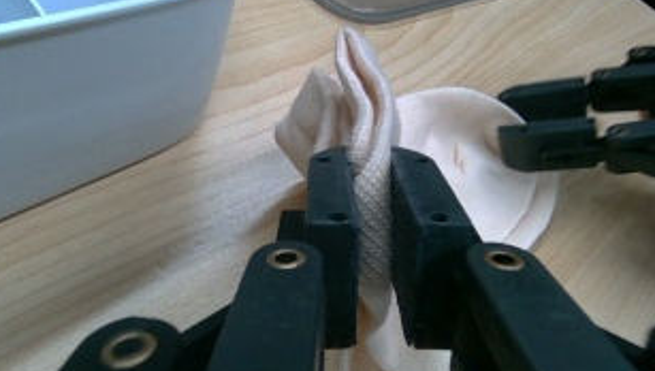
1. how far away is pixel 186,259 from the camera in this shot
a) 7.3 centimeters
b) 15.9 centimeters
b
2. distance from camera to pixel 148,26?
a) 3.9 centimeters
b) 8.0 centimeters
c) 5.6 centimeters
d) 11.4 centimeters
d
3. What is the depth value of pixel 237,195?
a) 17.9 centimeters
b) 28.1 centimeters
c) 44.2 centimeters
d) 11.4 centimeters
a
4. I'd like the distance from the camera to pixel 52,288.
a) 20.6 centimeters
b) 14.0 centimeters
b
